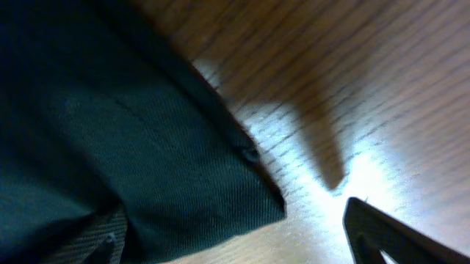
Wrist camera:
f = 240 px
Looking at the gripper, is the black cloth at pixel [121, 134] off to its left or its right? Hmm, left.
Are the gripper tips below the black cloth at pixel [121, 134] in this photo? Yes.
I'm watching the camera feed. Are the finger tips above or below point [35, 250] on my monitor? In the picture, the finger tips are above point [35, 250].
